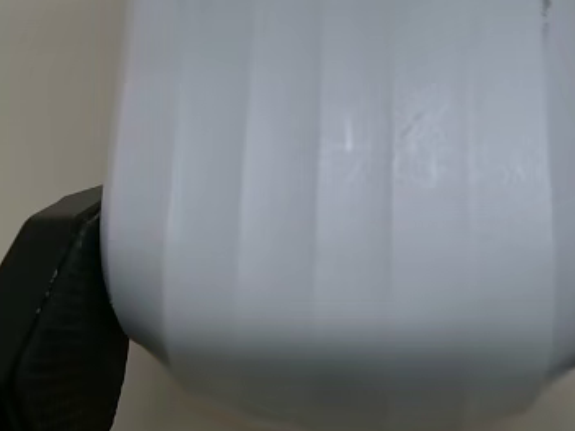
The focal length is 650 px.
Looking through the camera, pixel <342, 363> is about 6.6 centimetres away.
Pixel <67, 248> appears at a camera distance of 7.3 centimetres.
The estimated depth of pixel <386, 283> from the camera is 6.5 centimetres.
From the viewpoint of this photo, pixel <327, 222> is 6.6 centimetres away.
Pixel <67, 288> is at a depth of 7.0 centimetres.
From the viewpoint of this photo, pixel <574, 342> is 6.6 centimetres away.
